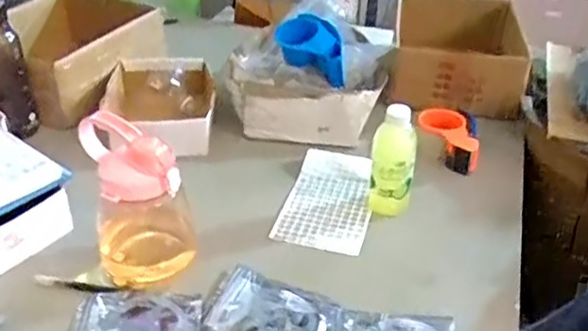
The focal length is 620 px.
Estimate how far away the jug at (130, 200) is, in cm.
75.0
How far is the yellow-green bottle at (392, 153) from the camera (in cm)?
87.3
